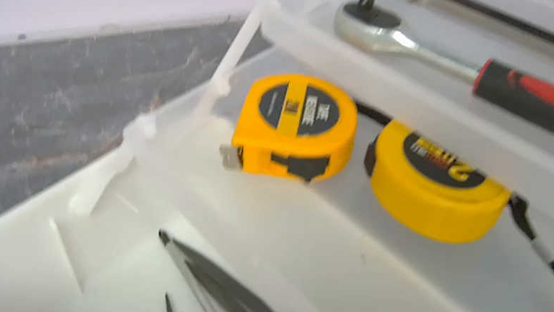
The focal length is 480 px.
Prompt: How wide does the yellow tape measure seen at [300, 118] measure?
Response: about 56 mm

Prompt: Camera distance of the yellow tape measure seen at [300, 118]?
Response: about 236 mm

